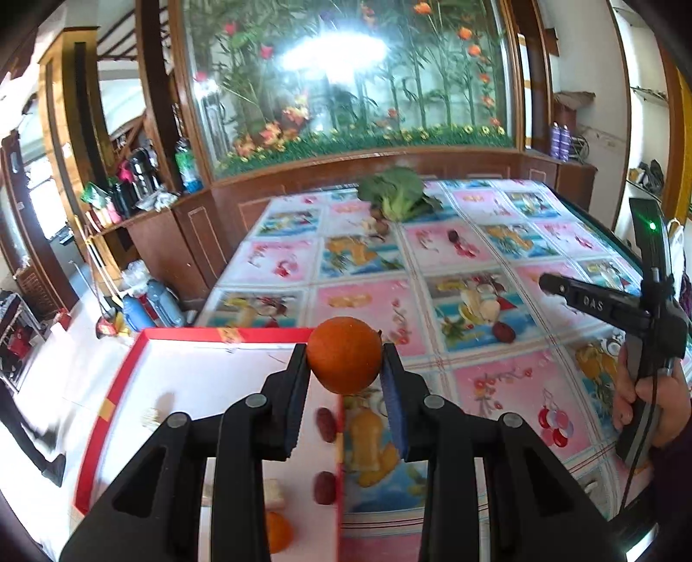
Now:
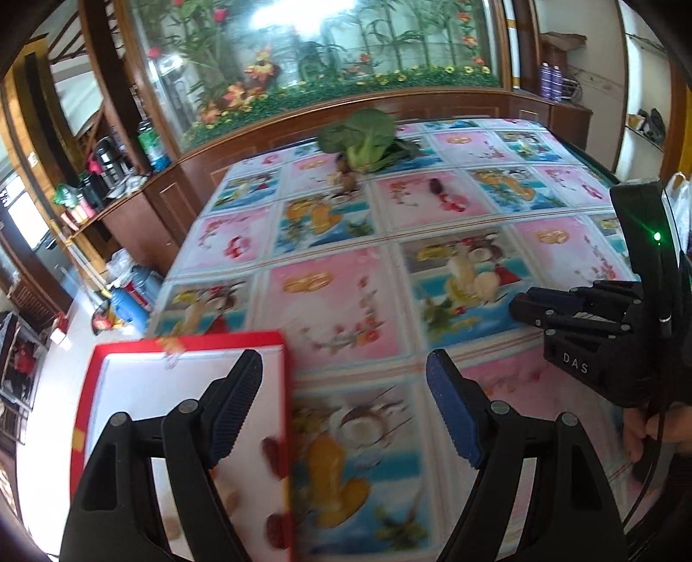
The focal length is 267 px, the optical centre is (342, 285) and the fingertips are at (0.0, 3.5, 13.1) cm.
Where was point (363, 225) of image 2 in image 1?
[395, 261]
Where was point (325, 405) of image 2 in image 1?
[367, 388]
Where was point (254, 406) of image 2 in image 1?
[309, 390]
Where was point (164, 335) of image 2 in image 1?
[221, 327]
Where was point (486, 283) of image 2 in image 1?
[490, 309]
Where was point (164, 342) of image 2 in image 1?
[225, 331]
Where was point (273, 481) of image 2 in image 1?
[321, 445]
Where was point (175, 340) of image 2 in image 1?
[235, 331]
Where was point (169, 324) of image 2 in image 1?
[221, 322]
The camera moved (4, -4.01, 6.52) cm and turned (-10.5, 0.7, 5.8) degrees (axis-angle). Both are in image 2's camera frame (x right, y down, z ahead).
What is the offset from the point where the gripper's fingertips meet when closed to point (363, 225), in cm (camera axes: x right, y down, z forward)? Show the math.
Match in image 1: (395, 261)
Lens distortion: small
Without the rotation = (395, 261) rotated by (10.5, -0.7, -5.8) degrees = (388, 205)
Parallax in x = 388 - 363 = 25 px
Pixels from centre = 388 - 342 = 46 px
Depth = (focal length * move right - pixels from centre * move ahead) / parallax = (267 * 4 - 46 * 6.52) / 25 = (1068 - 299.92) / 25 = 768.08 / 25 = 30.7 cm
Right of the camera ≈ 2.5 cm
Down from the camera ≈ -7.1 cm
Offset = (right, down, depth) - fingertips = (2.5, -7.1, 30.7) - (0.0, 3.5, 13.1) = (2.5, -10.6, 17.6) cm
Would closing now pinch that exact spot? no
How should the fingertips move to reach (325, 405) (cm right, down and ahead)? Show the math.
Match in image 1: (367, 388)
Lens distortion: small
Without the rotation = (367, 388) rotated by (10.5, -0.7, -5.8) degrees = (370, 332)
Parallax in y = 332 - 405 = -73 px
Pixels from centre = 332 - 285 = 47 px
Depth = (focal length * move down - pixels from centre * move ahead) / parallax = (267 * (-4.01) - 47 * 6.52) / (-73) = (-1070.67 - 306.44) / (-73) = -1377.11 / (-73) = 18.9 cm
Right of the camera ≈ -1.3 cm
Down from the camera ≈ 9.2 cm
Offset = (right, down, depth) - fingertips = (-1.3, 9.2, 18.9) - (0.0, 3.5, 13.1) = (-1.3, 5.7, 5.8) cm
Would closing now pinch that exact spot? no
